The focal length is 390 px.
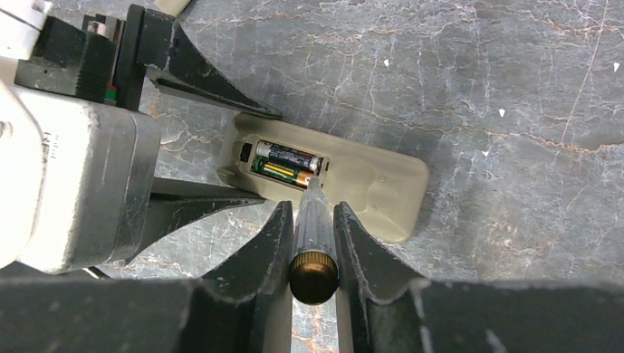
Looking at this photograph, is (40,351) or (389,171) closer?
(40,351)

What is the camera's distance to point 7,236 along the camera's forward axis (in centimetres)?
9.1

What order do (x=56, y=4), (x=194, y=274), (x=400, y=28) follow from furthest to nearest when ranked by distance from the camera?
(x=56, y=4) > (x=194, y=274) > (x=400, y=28)

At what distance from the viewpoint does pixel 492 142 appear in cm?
21.4

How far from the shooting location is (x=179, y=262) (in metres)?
0.290

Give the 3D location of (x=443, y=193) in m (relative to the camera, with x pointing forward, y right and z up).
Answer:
(0.223, 0.075, -0.009)

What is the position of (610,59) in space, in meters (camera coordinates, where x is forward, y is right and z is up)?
(0.194, 0.153, 0.060)

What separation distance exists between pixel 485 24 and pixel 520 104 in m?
0.049

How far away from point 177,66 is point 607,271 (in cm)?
22.7

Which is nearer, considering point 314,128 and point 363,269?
point 363,269

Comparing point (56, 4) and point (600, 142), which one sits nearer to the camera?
point (600, 142)

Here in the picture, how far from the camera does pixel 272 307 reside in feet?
0.207

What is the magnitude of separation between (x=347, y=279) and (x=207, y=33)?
25.2cm

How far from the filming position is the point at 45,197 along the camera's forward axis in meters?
0.091

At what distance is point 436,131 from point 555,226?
8.0 cm

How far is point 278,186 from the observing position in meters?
0.240

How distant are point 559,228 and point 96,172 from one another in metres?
0.213

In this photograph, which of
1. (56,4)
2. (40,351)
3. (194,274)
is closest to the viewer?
(40,351)

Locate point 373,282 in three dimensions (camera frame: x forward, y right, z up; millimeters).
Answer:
(76, 12, -20)

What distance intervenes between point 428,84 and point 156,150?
0.554 ft

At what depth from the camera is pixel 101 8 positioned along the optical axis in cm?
32.2

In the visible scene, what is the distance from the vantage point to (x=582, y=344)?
3.1 centimetres

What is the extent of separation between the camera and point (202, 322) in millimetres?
39
